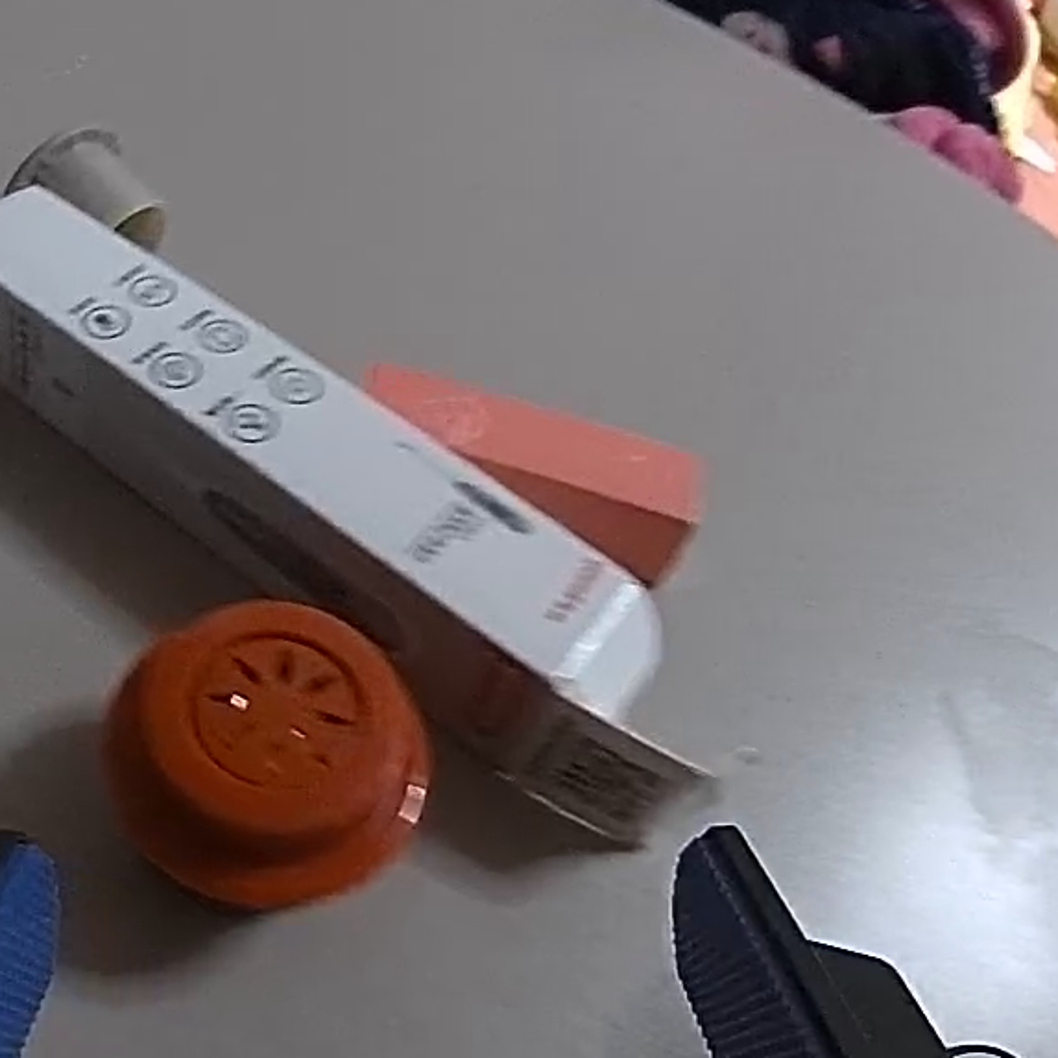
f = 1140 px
Tell me if the long white box located at (x=294, y=482) is up or down from the small grey tube in this photo. down
Okay, so there's the orange round cap located at (x=270, y=772). Is the small grey tube farther from the camera than that, or closer? farther
Using the pink box located at (x=562, y=473) as the anchor, which vertical direction in the image is the orange round cap located at (x=270, y=772)? Answer up or down. down
In this wrist photo, which way must the long white box located at (x=294, y=482) be shifted sideways to sit at the horizontal centre? right
Across the image, toward the long white box located at (x=294, y=482), which way does the small grey tube need to go? Left or right? right
With an aperture of 0.08 meters, is the gripper too narrow for the orange round cap located at (x=270, y=772)? Answer yes or no. no
in the image, relative to the orange round cap located at (x=270, y=772), is the pink box located at (x=562, y=473) left or right? right
